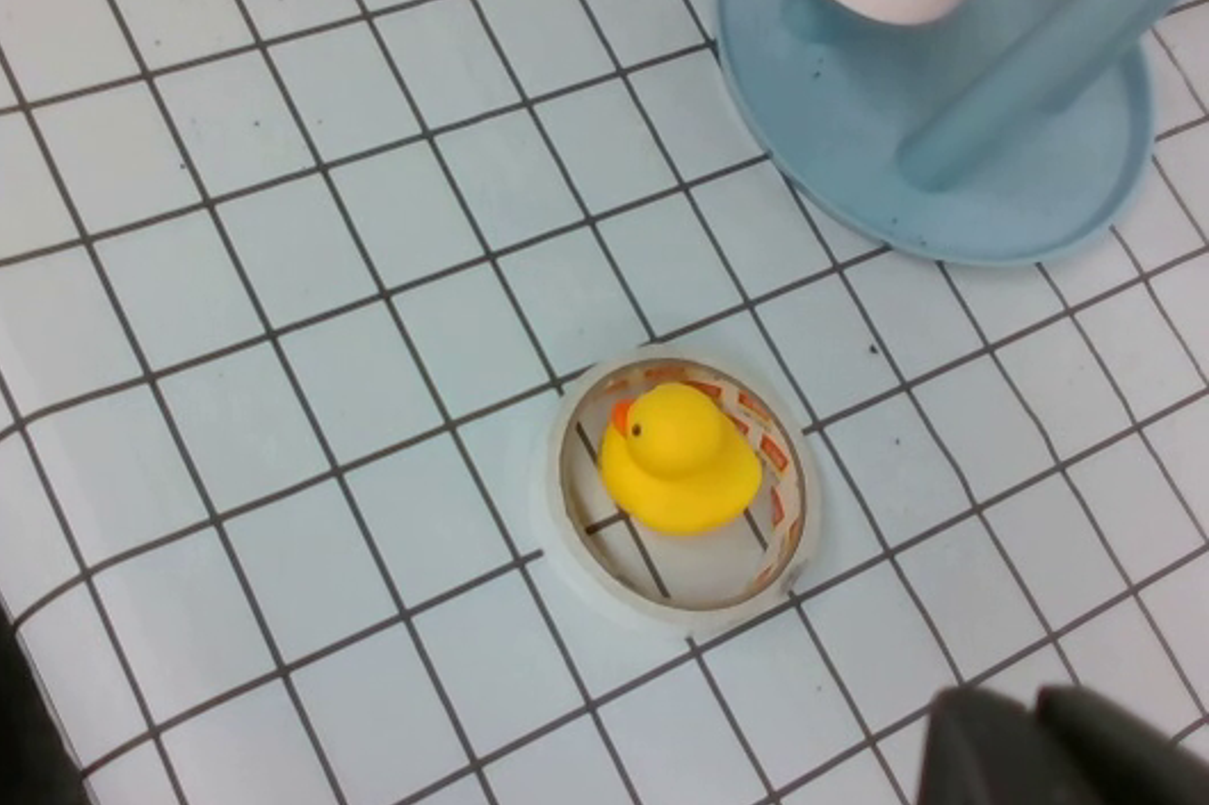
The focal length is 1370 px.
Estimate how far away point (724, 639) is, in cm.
43.3
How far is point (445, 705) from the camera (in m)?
0.405
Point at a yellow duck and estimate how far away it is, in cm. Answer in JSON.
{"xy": [676, 461], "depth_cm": 41.0}
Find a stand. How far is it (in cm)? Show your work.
Pixel: (820, 119)
Endpoints: (720, 37), (1153, 130)
Apparent span = sqrt((1153 - 720)**2 + (130 - 37)**2) = 443 px
Real span ~ 17.8 cm
Depth = focal length * real span / apparent span = 1370 * 17.8 / 443 = 55.0 cm
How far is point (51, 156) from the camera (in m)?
0.432
